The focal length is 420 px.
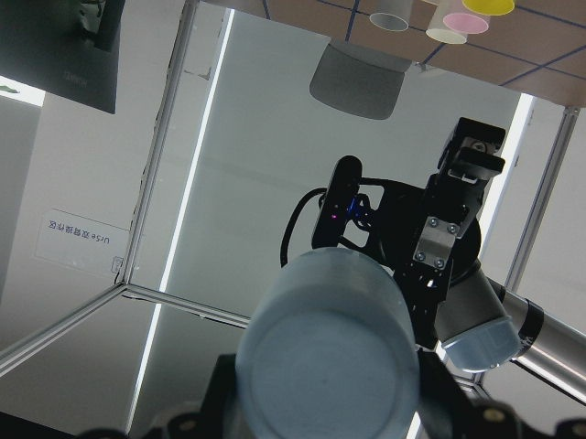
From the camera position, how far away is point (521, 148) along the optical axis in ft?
7.585

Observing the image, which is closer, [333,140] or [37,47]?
[37,47]

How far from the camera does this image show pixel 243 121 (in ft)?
7.718

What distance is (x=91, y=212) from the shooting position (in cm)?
244.6

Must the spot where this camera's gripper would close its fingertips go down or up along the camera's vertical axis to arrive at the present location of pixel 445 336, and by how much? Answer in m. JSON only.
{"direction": "down", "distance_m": 0.060}

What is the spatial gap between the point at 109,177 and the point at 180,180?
40.4 cm

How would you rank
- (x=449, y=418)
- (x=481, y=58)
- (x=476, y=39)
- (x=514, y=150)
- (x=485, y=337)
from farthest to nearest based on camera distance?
1. (x=514, y=150)
2. (x=481, y=58)
3. (x=476, y=39)
4. (x=485, y=337)
5. (x=449, y=418)

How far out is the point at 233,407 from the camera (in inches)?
5.48

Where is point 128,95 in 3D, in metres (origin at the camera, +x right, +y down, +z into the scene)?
(-0.936, -0.671, 2.336)

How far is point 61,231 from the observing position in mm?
2474

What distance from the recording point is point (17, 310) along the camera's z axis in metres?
2.564

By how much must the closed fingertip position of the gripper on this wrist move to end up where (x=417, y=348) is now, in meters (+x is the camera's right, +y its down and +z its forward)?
(0.035, -0.009, 0.004)

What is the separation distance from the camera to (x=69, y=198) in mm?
2441

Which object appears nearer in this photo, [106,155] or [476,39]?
[476,39]

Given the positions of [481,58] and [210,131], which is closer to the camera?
[481,58]

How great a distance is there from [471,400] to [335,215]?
0.228m

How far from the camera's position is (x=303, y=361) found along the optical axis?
5.37 inches

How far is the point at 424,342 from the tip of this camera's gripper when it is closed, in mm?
110

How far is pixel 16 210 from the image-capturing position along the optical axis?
2.473 m

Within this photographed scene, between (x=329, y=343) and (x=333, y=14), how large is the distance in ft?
3.583

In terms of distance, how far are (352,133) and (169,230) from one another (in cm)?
118.4

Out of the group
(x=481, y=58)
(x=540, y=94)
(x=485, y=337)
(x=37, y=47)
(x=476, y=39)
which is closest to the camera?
(x=485, y=337)

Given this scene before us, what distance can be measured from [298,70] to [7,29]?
64.41 inches

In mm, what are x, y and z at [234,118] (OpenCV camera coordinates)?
(-352, -548, 2354)

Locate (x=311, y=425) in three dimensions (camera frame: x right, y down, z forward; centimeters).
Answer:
(0.4, 6.7, 13.6)

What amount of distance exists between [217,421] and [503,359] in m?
0.383

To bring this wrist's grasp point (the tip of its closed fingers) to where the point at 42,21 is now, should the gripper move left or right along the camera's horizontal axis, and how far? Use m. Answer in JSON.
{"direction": "left", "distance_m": 0.559}
